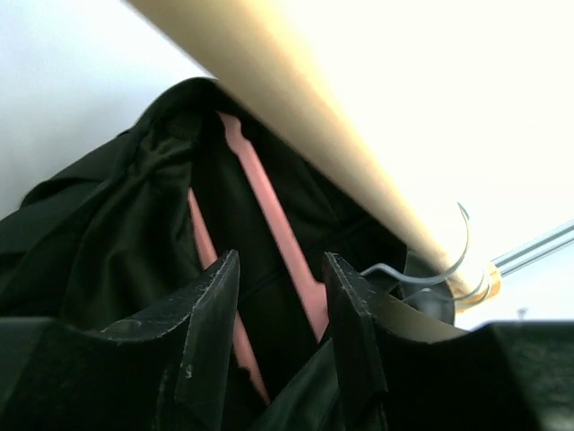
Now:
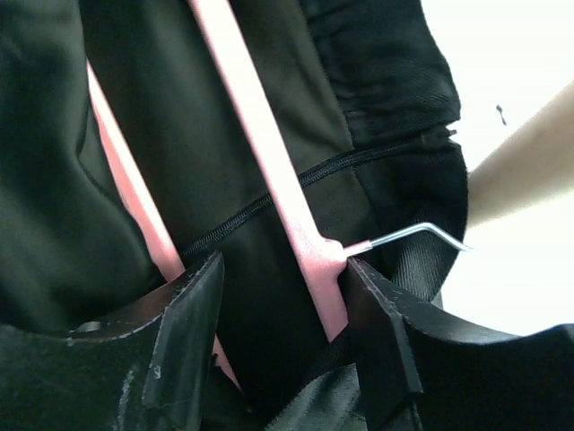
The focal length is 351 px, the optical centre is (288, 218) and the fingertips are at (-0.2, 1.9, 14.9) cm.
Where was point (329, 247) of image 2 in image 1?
[322, 288]
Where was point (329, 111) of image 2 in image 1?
[321, 203]
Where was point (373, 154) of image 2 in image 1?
[354, 228]
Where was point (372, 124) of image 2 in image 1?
[344, 207]
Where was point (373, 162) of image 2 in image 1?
[356, 233]
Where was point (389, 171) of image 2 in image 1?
[366, 238]
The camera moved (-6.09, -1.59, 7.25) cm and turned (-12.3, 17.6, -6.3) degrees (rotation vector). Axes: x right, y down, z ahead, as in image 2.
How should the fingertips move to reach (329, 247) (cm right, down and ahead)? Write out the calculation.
Match in image 1: (322, 288)
Lens distortion: small
Corrected for the turn = (322, 288) rotated by (12.3, -17.6, 6.3) degrees = (209, 209)
Shift in x = 209 - 329 = -120 px
Pixels from centre = 209 - 288 = -79 px
Depth = (focal length * move right - pixels from centre * move ahead) / shift = (351 * (-6.09) - (-79) * 7.25) / (-120) = (-2137.59 - (-572.75)) / (-120) = -1564.84 / (-120) = 13.0 cm
Right of the camera = (x - centre x) * depth / focal length = (329 - 288) * 13.0 / 351 = 1.5 cm
Down from the camera = (y - centre y) * depth / focal length = (247 - 218) * 13.0 / 351 = 1.1 cm
From the fingertips = (right, down, depth) - fingertips = (1.5, 1.1, 13.0) - (-0.2, 1.9, 14.9) = (1.7, -0.8, -1.9) cm
Would closing now pinch that exact spot? no
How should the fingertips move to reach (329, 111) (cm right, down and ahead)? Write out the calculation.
Match in image 1: (321, 203)
Lens distortion: small
Corrected for the turn = (321, 203) rotated by (12.3, -17.6, 6.3) degrees = (217, 122)
Shift in x = 217 - 329 = -112 px
Pixels from centre = 217 - 288 = -71 px
Depth = (focal length * move right - pixels from centre * move ahead) / shift = (351 * (-6.09) - (-71) * 7.25) / (-112) = (-2137.59 - (-514.75)) / (-112) = -1622.84 / (-112) = 14.5 cm
Right of the camera = (x - centre x) * depth / focal length = (329 - 288) * 14.5 / 351 = 1.7 cm
Down from the camera = (y - centre y) * depth / focal length = (111 - 218) * 14.5 / 351 = -4.4 cm
From the fingertips = (right, down, depth) - fingertips = (1.7, -4.4, 14.5) - (-0.2, 1.9, 14.9) = (1.9, -6.3, -0.4) cm
Would closing now pinch that exact spot? no
